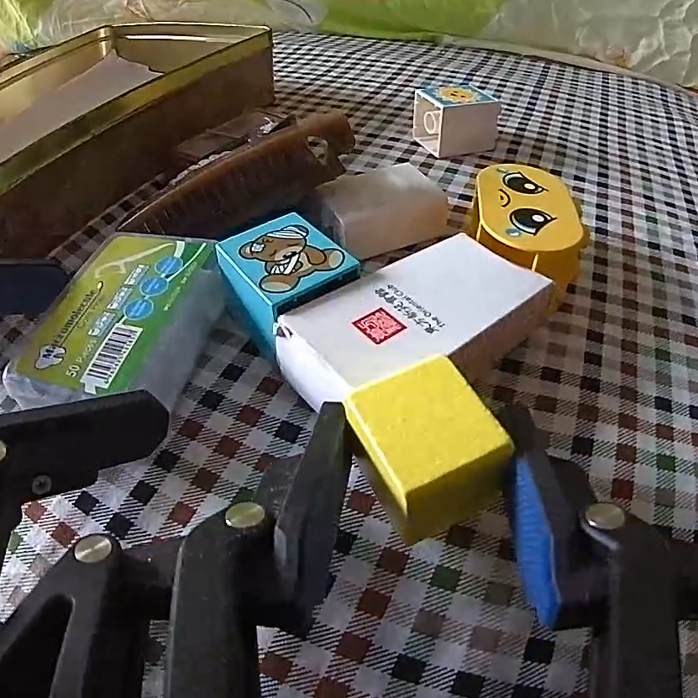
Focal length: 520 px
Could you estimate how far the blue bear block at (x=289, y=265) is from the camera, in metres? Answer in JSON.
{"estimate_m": 0.151}
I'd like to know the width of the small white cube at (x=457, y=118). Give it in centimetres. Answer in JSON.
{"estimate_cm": 4.9}
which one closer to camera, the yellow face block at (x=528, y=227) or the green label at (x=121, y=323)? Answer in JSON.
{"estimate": "green label"}
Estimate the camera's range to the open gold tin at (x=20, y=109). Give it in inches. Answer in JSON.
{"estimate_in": 11.9}
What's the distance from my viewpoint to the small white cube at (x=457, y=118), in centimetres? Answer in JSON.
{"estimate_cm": 26.9}
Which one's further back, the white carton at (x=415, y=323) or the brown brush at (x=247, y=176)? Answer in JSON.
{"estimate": "brown brush"}
